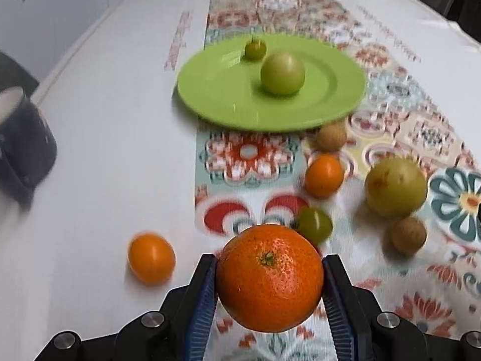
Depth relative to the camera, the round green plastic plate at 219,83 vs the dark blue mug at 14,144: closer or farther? Farther
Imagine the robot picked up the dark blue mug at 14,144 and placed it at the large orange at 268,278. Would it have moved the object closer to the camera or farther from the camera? Closer
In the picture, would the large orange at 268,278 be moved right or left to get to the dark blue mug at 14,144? Left
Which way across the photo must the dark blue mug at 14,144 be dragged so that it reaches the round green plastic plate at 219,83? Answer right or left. Right
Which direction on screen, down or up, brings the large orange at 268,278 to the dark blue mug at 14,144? Up
